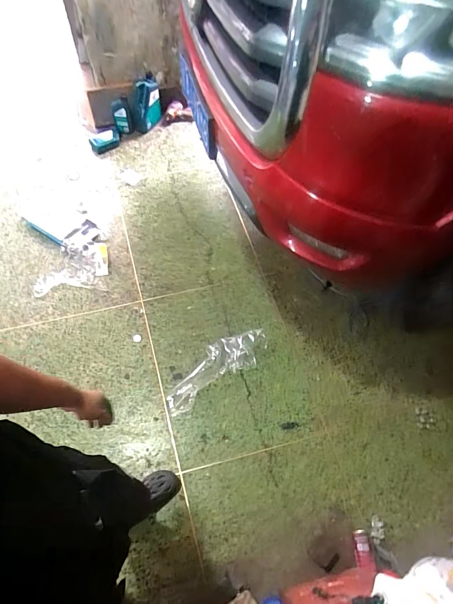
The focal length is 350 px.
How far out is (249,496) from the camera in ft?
4.088

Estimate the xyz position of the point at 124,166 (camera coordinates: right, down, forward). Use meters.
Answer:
(-0.580, -0.717, 2.112)

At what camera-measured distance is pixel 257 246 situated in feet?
6.155

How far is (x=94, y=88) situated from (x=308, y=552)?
249.6 cm

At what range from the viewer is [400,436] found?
4.655 feet

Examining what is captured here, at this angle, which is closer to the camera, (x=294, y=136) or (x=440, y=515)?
(x=294, y=136)

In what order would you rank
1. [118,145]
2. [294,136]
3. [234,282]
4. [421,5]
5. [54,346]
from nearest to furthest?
1. [421,5]
2. [294,136]
3. [54,346]
4. [234,282]
5. [118,145]

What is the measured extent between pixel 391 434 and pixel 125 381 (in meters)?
1.180

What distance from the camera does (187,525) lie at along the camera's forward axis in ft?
3.852

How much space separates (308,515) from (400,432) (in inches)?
21.41

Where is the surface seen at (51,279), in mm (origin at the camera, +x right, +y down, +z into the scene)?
(-845, -87, 1694)

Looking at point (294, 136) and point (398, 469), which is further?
point (398, 469)

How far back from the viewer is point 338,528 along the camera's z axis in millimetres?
1204

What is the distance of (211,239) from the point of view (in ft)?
6.261

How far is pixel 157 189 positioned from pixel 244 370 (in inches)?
45.26

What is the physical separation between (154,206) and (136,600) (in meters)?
1.816

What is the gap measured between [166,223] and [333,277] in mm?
908

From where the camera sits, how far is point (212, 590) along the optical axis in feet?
3.423

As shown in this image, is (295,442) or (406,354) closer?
(295,442)

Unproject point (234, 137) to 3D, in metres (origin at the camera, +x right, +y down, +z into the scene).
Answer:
(0.022, -0.478, 1.181)

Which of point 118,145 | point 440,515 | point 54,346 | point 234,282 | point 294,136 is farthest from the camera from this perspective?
point 118,145

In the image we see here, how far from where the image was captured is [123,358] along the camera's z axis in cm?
153.3

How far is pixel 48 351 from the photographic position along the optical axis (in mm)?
1524
